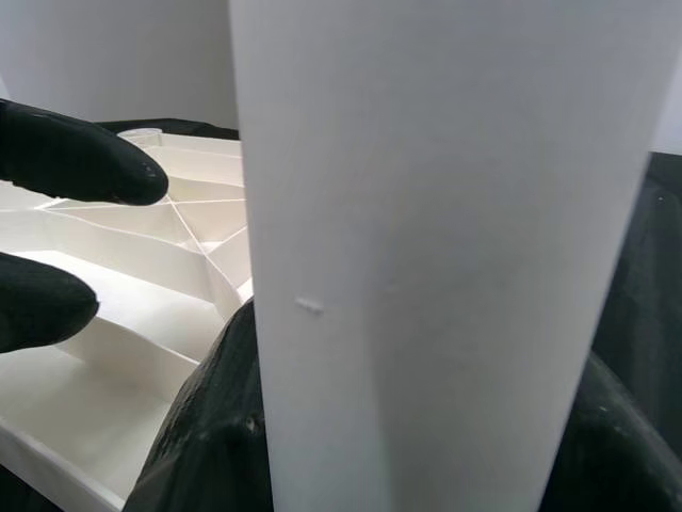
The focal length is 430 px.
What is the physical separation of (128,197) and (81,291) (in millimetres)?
36

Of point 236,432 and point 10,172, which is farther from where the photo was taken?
point 10,172

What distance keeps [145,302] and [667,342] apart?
0.935 feet

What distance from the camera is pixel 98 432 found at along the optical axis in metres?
0.159

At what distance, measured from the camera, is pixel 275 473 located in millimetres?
61

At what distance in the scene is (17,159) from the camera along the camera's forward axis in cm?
12.8

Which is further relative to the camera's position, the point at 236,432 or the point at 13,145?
the point at 13,145

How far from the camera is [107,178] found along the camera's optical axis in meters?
0.136

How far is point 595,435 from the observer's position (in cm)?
5.8

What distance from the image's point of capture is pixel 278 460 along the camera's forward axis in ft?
0.199

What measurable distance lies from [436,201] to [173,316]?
0.683ft

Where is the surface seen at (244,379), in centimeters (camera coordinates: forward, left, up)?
(6.2, 1.4, -1.9)

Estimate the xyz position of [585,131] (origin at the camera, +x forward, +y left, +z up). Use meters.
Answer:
(0.046, -0.026, 0.013)

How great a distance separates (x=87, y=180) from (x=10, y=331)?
5.1 centimetres

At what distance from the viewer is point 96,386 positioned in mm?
184

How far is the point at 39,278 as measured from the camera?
0.369ft

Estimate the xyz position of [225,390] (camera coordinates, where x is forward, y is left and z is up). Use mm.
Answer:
(61, 17, -20)

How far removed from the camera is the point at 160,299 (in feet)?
0.780

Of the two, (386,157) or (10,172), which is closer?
(386,157)
